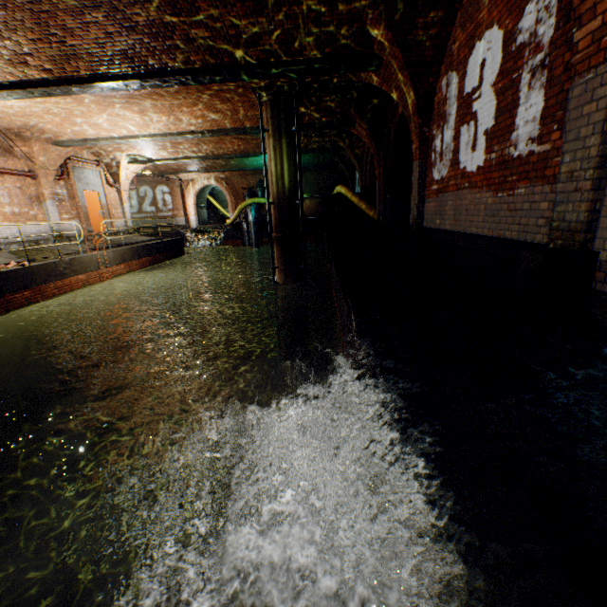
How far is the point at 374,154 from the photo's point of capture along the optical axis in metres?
11.9

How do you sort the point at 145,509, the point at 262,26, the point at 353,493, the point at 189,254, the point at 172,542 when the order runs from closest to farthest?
the point at 353,493, the point at 262,26, the point at 172,542, the point at 145,509, the point at 189,254

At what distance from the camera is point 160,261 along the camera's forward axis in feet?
58.9

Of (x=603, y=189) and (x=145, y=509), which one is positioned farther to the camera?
(x=145, y=509)

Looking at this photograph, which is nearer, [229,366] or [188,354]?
[229,366]

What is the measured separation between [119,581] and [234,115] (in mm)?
12964

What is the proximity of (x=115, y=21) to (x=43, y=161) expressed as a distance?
985cm

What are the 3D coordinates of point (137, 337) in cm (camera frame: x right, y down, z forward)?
(-827, 167, 1507)

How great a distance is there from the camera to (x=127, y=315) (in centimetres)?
1470

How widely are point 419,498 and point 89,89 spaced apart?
33.4ft

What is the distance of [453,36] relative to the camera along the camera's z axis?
563 cm

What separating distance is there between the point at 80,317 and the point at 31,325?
6.52 ft

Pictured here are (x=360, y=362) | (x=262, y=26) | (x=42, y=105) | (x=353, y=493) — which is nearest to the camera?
(x=360, y=362)

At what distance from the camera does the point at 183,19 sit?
5.57m

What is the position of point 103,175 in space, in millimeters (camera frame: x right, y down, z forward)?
(-10772, -6883, 16375)

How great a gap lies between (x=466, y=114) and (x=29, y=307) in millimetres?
12588

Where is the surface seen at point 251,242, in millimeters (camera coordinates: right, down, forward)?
(-3851, -4557, 22609)

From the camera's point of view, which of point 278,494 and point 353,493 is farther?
point 278,494

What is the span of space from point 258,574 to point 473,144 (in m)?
8.40

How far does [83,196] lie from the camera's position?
49.2 ft

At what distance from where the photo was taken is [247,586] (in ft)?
17.5

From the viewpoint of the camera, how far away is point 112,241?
53.3ft

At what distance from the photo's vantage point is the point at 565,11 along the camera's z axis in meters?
3.14
